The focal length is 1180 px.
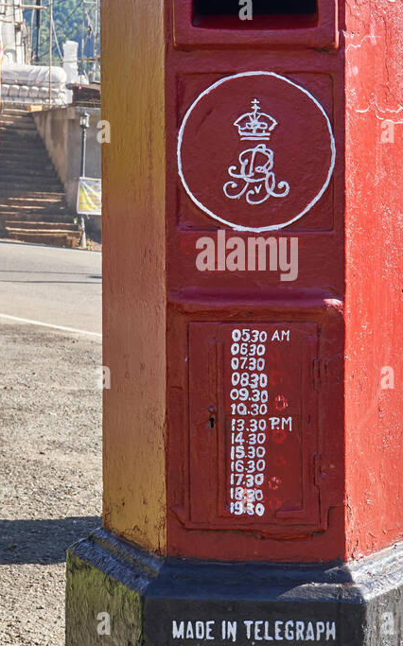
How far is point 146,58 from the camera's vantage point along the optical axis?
2765 millimetres

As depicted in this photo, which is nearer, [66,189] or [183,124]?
[183,124]

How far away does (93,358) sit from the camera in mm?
9988

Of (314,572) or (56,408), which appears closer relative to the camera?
(314,572)

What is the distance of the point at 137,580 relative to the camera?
9.02 feet

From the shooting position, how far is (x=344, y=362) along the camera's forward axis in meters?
2.66

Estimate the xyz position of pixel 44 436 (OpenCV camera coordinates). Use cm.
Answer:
(-93, 67, 708)

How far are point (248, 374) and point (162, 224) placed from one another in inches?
15.5

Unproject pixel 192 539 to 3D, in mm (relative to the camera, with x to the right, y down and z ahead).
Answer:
(-20, 496, 2726)

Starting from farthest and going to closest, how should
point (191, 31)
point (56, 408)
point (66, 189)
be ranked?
point (66, 189) → point (56, 408) → point (191, 31)

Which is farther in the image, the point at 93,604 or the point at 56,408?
the point at 56,408

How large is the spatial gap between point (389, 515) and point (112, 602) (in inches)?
27.4

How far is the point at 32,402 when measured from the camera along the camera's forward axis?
8.06 metres

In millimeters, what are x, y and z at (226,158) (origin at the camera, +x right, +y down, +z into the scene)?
(56, -367, 2630)

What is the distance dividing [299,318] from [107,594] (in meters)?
0.83

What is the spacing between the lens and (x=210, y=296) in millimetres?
2653

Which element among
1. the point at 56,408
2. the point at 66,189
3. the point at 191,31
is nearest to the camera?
the point at 191,31

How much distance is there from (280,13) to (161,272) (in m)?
0.64

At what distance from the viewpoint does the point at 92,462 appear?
6.46 meters

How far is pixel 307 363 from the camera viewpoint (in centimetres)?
265

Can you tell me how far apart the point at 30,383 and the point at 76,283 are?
9179mm

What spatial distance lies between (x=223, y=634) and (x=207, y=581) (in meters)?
0.12

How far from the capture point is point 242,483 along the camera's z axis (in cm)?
268
